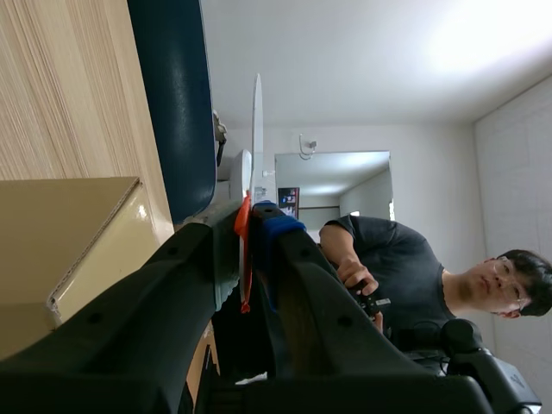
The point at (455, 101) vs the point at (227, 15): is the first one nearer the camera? no
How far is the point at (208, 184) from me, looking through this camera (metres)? around 0.6 m
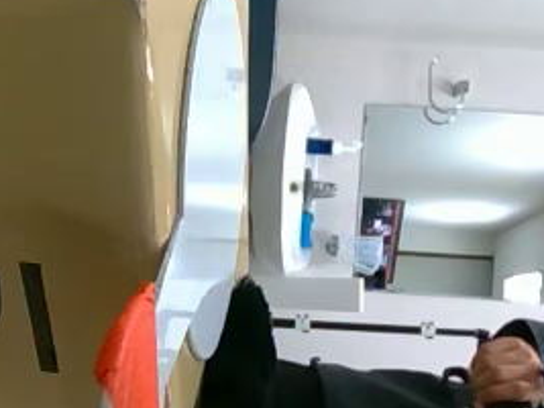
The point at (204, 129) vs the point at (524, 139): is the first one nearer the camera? yes
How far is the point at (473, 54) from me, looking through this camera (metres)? around 2.6 m
